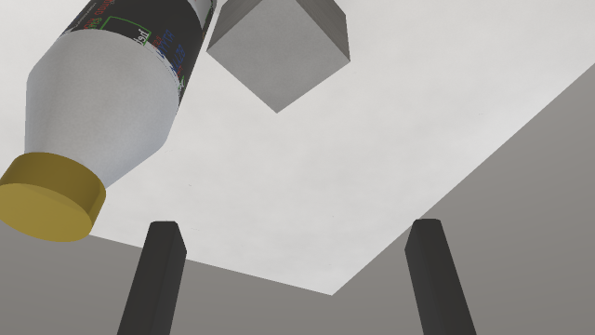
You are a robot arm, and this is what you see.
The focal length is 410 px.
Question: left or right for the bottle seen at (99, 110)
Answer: left

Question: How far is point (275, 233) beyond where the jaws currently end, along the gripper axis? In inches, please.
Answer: 6.7 in

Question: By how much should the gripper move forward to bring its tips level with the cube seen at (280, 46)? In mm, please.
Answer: 113 mm

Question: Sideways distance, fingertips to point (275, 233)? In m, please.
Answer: left by 0.020 m

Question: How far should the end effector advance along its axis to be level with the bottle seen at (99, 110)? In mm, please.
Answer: 34 mm

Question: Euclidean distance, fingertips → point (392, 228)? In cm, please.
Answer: 29.4 cm

